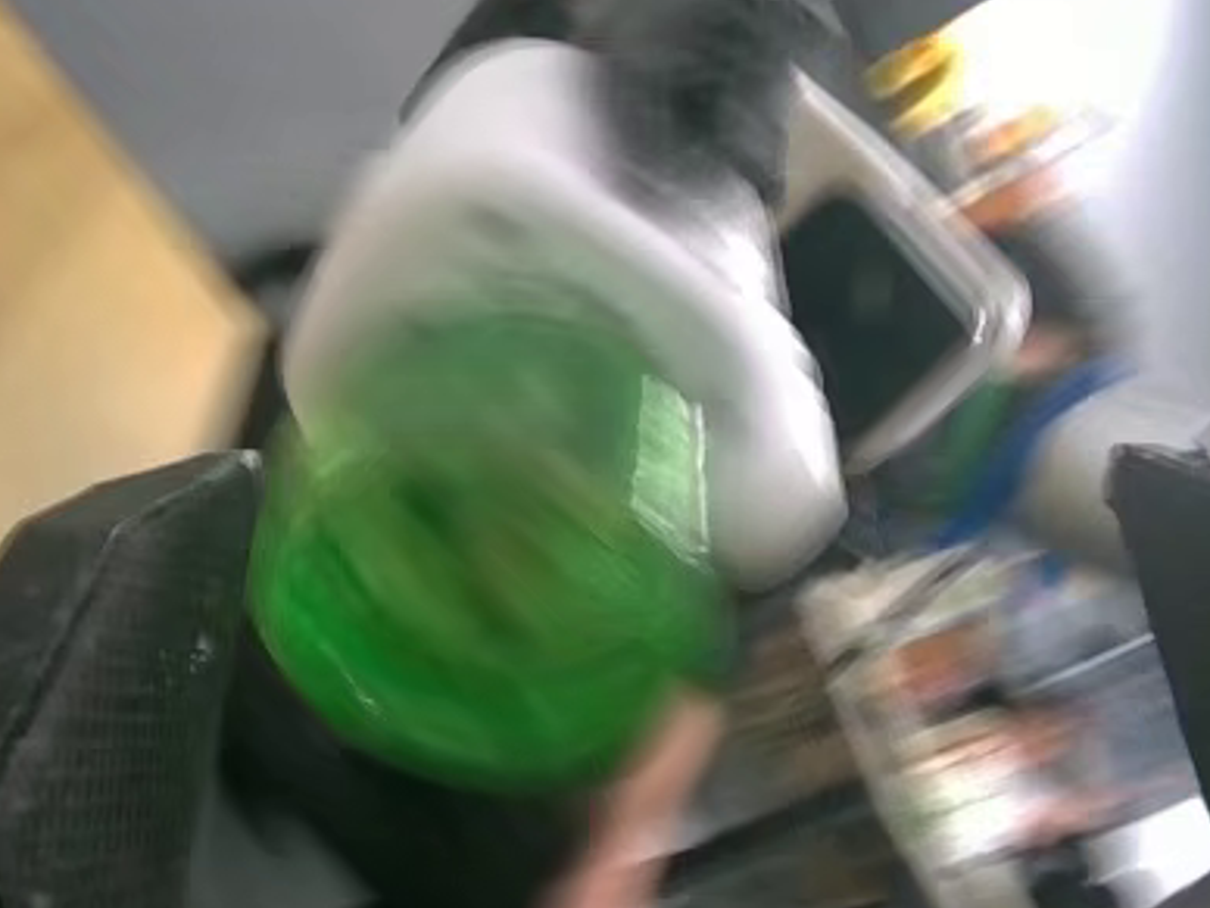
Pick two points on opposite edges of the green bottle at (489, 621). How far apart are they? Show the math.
True size ≈ 4.4 cm
Edge pixels: (451, 316), (510, 787)
Size in pixels = sqrt((510 - 451)^2 + (787 - 316)^2) = 475 px
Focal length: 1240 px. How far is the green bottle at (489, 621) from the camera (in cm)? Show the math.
Depth = focal length * true size / size in pixels = 1240 * 4.4 / 475 = 11.5 cm
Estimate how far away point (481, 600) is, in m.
0.115
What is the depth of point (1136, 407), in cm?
34.4
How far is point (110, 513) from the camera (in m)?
0.081
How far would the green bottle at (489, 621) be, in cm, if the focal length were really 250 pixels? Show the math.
Depth = focal length * true size / size in pixels = 250 * 4.4 / 475 = 2.3 cm
